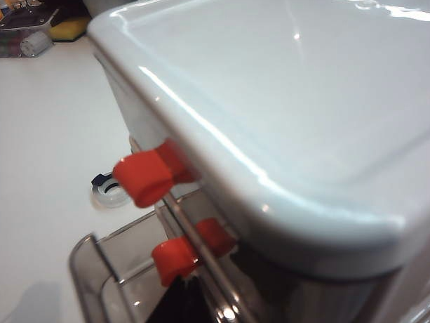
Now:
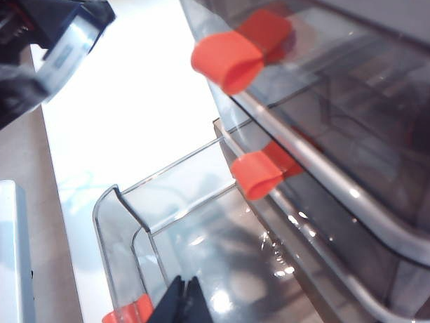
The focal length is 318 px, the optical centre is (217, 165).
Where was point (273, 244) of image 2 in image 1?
hidden
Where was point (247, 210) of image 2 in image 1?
hidden
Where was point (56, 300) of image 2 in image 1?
out of view
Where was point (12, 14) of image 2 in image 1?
out of view
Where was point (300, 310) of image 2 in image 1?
out of view
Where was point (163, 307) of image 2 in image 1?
on the gripper
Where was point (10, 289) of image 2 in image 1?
out of view
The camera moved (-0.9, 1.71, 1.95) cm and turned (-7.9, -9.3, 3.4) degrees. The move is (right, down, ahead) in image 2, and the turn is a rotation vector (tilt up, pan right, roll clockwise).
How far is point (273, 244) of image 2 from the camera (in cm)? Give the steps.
Match in image 1: hidden, so can't triangulate
Estimated depth ≈ 27.9 cm
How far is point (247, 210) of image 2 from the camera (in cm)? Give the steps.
Match in image 1: hidden, so can't triangulate
Estimated depth ≈ 30.7 cm
